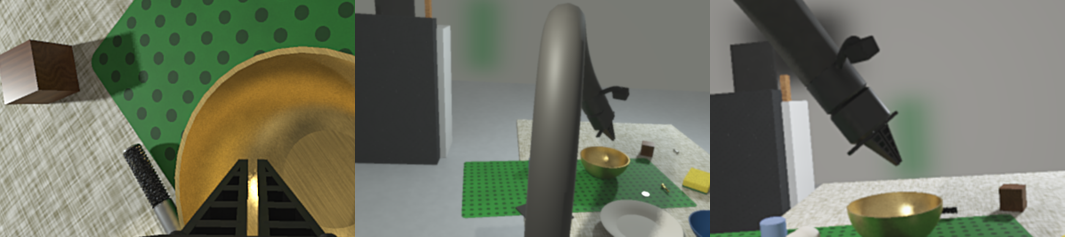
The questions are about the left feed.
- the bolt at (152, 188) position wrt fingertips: left 7.1 centimeters, down 9.6 centimeters and forward 12.6 centimeters
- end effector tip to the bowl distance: 12.0 centimeters
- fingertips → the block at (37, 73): 25.1 centimeters
